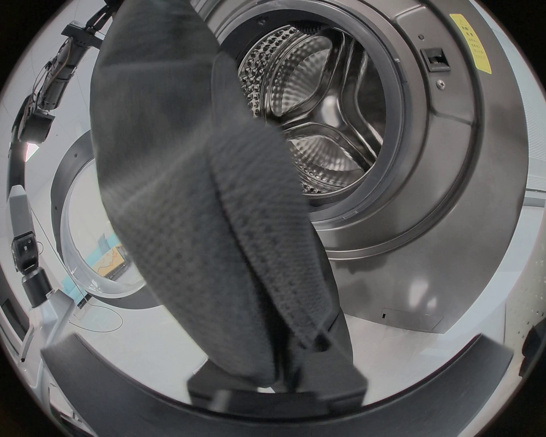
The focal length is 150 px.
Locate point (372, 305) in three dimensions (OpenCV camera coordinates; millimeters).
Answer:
(203, 181, 243)

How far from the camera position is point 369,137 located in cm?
32.6

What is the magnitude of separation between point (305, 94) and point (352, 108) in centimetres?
14.0

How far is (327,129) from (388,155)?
0.339 meters

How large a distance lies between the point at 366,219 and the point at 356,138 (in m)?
0.307

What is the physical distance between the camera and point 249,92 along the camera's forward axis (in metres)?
0.384

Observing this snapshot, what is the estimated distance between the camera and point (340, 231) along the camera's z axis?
0.200 m

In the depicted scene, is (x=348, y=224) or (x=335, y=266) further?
(x=335, y=266)

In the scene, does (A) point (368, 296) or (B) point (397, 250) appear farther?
(A) point (368, 296)

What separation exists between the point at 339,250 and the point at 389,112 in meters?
0.196

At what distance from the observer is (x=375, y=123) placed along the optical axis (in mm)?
295

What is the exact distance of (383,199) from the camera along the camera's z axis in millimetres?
138

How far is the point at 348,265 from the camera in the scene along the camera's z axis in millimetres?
223

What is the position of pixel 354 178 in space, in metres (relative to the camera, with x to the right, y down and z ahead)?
(0.251, -0.121, 0.418)

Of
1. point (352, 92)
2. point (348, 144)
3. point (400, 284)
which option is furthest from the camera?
point (348, 144)

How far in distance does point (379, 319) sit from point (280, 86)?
70.2 centimetres

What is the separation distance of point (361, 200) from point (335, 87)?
345mm

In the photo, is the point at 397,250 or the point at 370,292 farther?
the point at 370,292

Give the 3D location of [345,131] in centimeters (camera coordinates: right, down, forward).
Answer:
(19.9, -24.0, 35.1)

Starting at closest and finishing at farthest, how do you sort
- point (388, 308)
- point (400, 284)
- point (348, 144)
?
point (400, 284)
point (388, 308)
point (348, 144)

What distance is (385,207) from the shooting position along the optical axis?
5.61 inches

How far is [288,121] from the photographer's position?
1.444ft

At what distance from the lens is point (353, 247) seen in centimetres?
20.0
